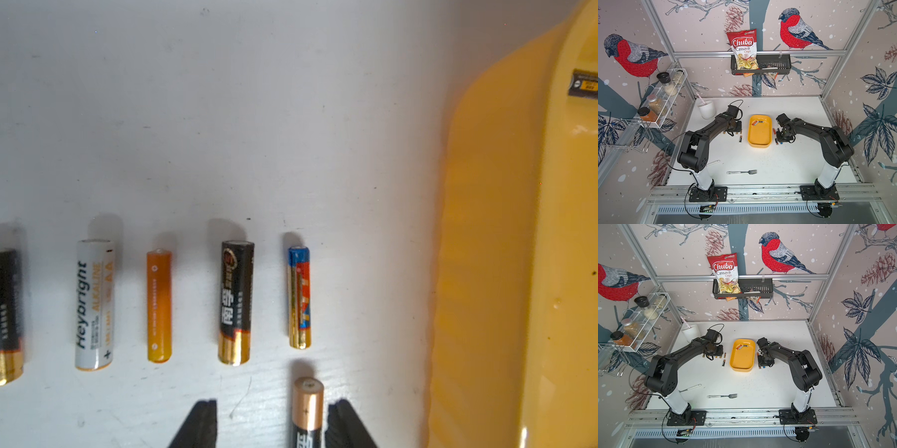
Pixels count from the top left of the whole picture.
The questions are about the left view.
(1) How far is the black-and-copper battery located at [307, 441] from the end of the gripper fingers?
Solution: 2.7 in, roughly.
